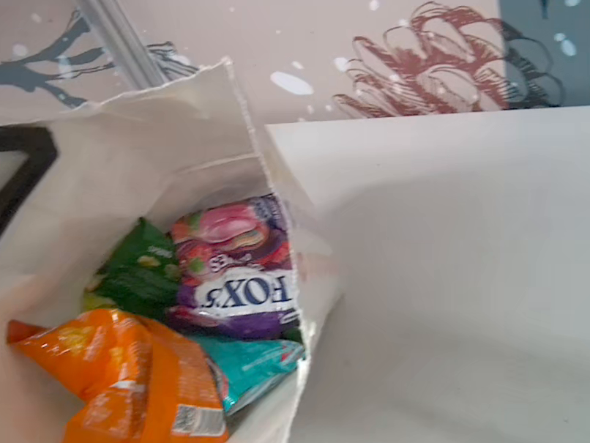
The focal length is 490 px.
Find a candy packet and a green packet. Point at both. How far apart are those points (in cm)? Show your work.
Candy packet: pixel (238, 294), depth ~ 37.7 cm
Green packet: pixel (135, 279), depth ~ 38.7 cm
Offset in the image plane ~ 8.2 cm
Depth offset = 38.7 - 37.7 = 1.0 cm
Distance = sqrt(offset in the image plane**2 + depth offset**2) = sqrt(8.2**2 + 1.0**2) = 8.3 cm
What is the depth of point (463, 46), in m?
0.53
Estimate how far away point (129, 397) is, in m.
0.27
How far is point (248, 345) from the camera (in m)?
0.37
